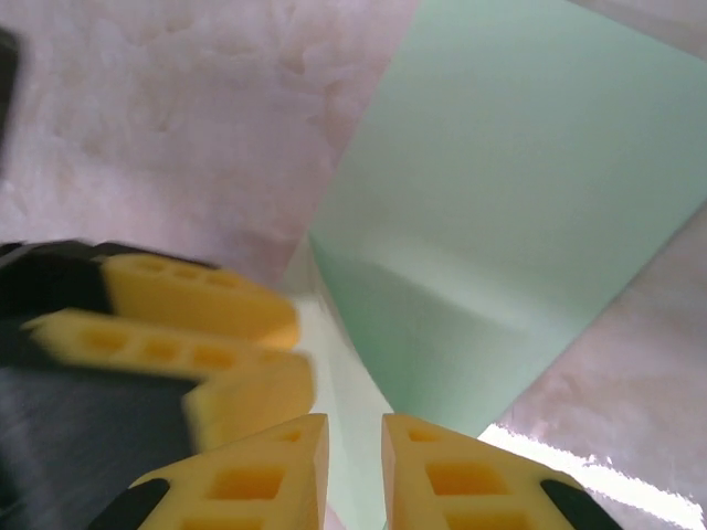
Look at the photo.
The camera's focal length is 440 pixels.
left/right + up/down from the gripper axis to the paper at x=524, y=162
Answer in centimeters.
Right 4.8 centimeters and up 4.6 centimeters.
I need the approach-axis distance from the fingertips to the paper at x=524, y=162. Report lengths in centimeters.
5.4 centimeters.
